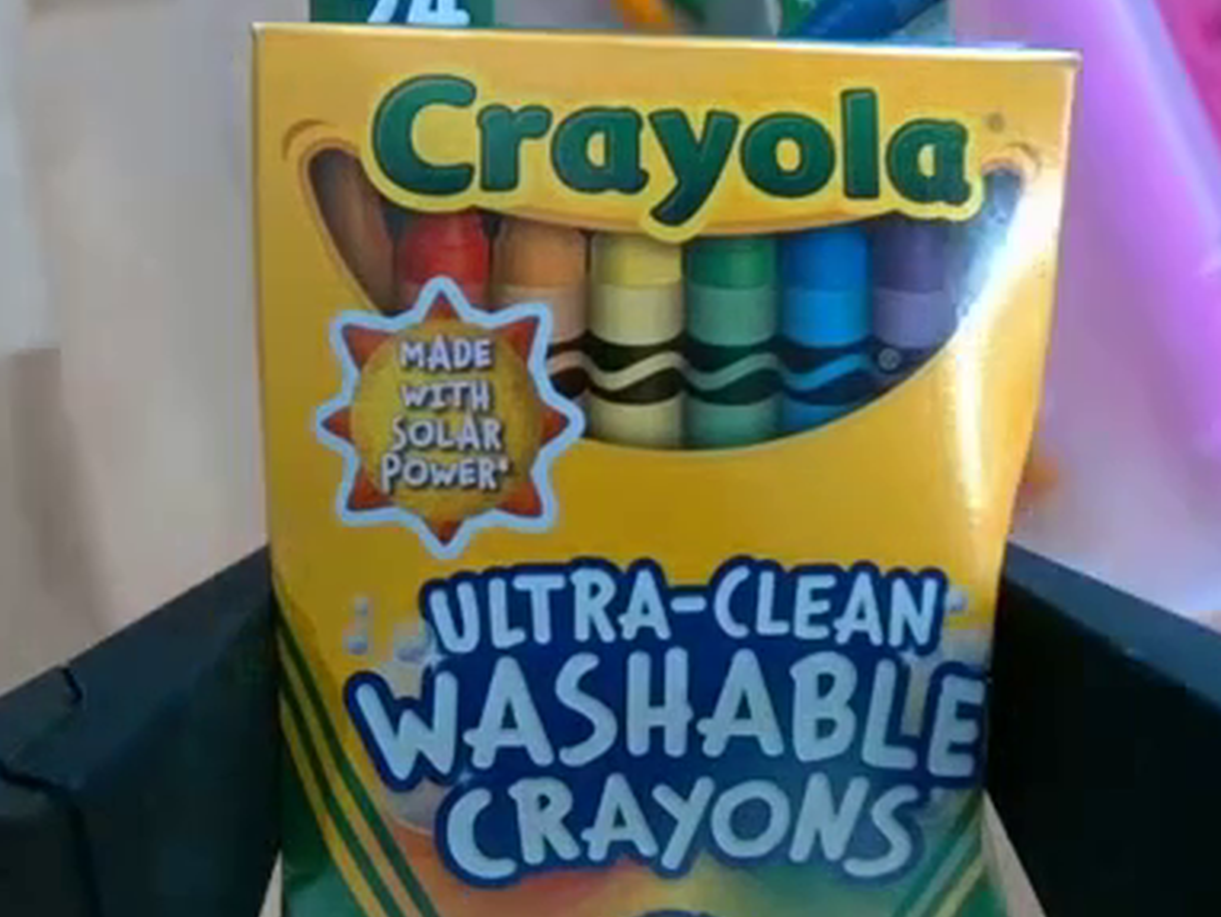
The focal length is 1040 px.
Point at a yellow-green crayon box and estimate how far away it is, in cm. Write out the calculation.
Position in the image: (637, 605)
Edges: (270, 494), (1011, 504)
Size in the image = √((1011 − 270)² + (504 − 494)²) = 741 px
Real size ≈ 6.3 cm
Distance from the camera = focal length × real size / size in the image = 1040 × 6.3 / 741 = 8.8 cm
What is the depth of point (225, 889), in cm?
8.0
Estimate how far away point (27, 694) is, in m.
0.071
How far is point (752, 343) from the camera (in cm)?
8.6
